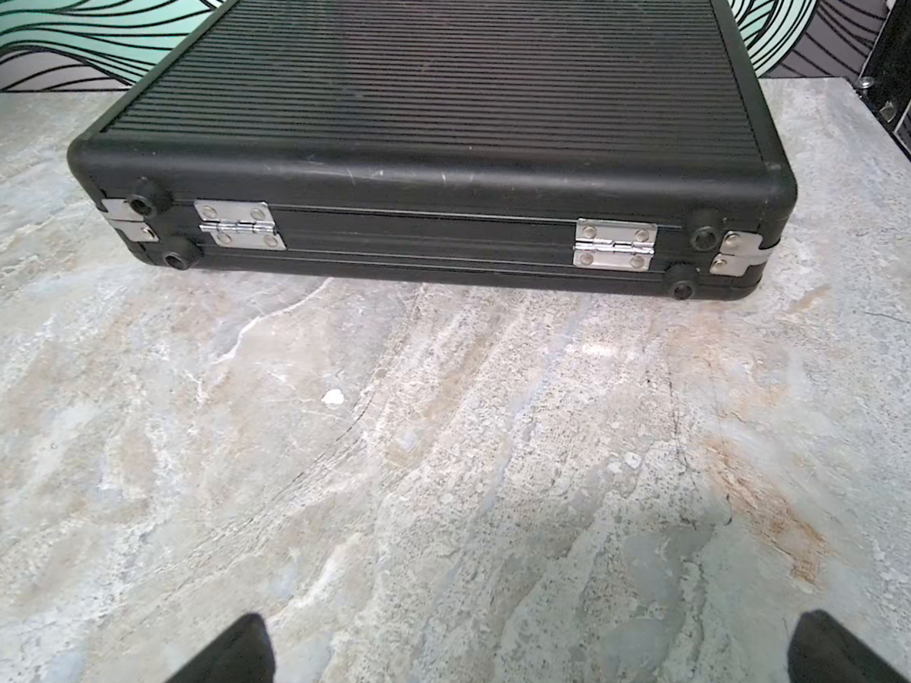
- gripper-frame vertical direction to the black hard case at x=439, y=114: up
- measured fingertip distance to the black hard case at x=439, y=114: 0.20 m
